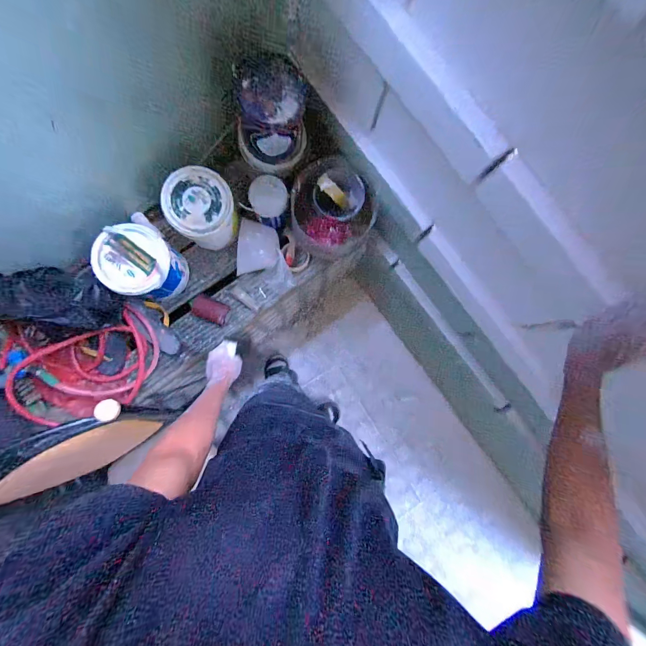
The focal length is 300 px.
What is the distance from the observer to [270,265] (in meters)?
0.945

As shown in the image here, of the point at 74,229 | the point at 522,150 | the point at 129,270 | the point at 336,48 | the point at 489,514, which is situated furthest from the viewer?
the point at 489,514

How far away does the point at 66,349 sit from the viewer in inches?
33.23

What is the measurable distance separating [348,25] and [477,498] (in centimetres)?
170.7

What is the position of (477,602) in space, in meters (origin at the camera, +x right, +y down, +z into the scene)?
(0.687, 1.242, 1.344)

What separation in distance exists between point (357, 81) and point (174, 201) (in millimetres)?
518

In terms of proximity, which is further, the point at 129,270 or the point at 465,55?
the point at 129,270

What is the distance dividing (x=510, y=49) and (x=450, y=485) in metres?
1.576

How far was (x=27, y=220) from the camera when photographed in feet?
2.511

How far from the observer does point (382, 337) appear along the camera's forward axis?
144.3 centimetres

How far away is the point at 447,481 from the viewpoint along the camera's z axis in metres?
1.434

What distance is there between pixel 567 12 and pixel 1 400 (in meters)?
1.347

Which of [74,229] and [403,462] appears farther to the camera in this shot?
[403,462]

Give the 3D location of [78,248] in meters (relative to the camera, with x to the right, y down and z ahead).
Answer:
(-0.703, -0.213, 0.872)

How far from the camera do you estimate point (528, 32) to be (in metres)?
0.388

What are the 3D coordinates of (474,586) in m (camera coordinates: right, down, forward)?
(0.681, 1.188, 1.362)

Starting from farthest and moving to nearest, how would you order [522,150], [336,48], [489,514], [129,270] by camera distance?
[489,514]
[129,270]
[336,48]
[522,150]

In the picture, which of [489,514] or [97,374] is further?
[489,514]

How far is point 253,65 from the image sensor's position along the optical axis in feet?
2.206

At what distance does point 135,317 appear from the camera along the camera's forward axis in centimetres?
86.9

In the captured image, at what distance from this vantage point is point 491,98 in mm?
468

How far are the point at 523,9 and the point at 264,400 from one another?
0.754m

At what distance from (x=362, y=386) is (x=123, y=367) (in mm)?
971
